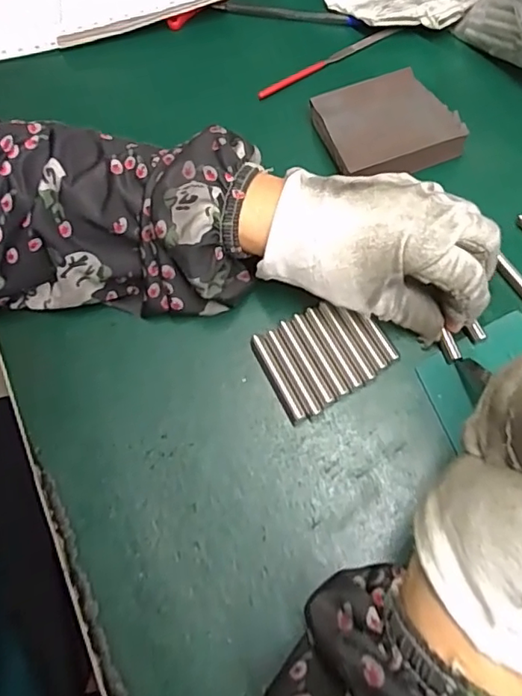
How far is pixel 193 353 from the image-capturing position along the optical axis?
306 millimetres

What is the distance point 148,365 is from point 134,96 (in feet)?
0.820

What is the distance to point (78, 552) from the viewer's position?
283 mm

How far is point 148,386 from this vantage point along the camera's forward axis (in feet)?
0.997

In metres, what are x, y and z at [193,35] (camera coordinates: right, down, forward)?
(-0.059, -0.259, 0.401)

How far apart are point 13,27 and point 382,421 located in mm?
419

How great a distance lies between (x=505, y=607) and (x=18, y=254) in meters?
0.252

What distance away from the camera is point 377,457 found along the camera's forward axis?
0.277 metres

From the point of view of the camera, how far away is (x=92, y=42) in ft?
1.305

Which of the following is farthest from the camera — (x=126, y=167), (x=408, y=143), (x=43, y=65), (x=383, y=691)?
(x=43, y=65)

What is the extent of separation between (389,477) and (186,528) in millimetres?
93

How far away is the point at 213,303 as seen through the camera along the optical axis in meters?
0.305

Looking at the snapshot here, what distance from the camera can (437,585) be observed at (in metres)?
0.185

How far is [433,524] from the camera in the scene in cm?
19.5

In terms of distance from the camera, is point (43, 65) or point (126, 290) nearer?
point (126, 290)

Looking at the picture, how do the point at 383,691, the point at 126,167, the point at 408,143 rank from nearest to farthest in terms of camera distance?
1. the point at 383,691
2. the point at 126,167
3. the point at 408,143

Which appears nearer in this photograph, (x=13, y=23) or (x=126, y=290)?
(x=126, y=290)

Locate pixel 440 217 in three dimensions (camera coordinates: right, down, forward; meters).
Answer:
(0.087, -0.063, 0.247)

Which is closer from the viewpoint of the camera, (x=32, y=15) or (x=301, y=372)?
(x=301, y=372)

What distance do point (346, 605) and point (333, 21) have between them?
1.250 ft

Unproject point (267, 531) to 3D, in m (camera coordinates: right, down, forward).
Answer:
(0.006, 0.072, 0.276)

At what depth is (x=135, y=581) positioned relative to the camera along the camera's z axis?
0.905 ft

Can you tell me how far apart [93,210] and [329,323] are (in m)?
0.135
